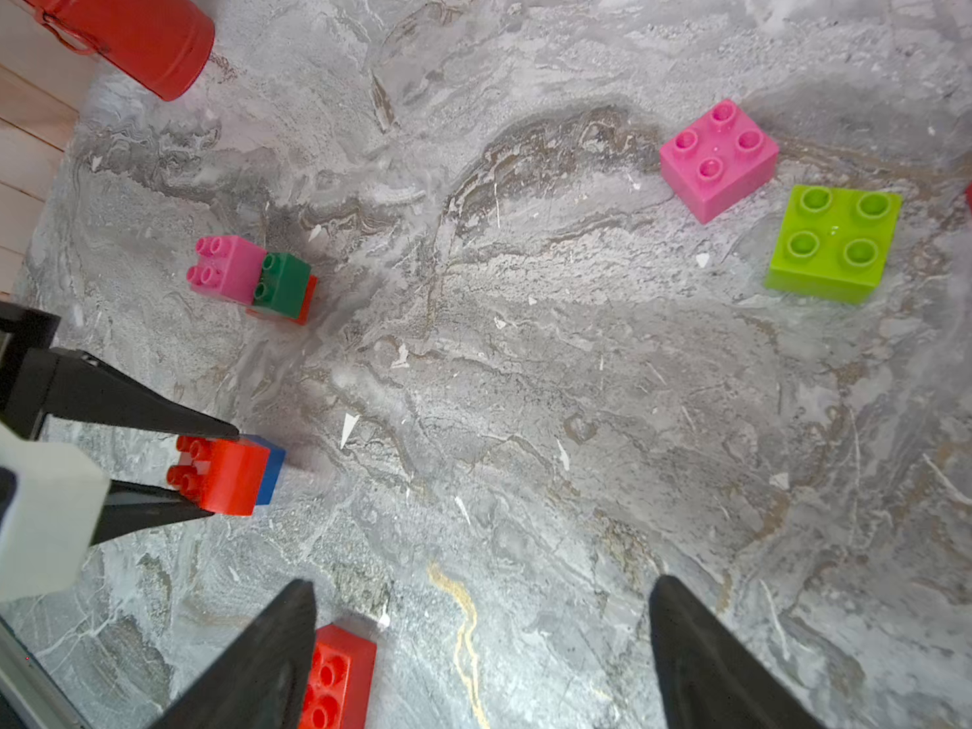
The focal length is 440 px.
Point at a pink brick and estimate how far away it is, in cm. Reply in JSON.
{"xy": [719, 158], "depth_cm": 17.5}
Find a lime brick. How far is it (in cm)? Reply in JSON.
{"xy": [834, 243], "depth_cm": 15.6}
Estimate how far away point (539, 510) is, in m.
0.199
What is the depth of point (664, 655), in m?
0.089
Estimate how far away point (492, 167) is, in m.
0.254
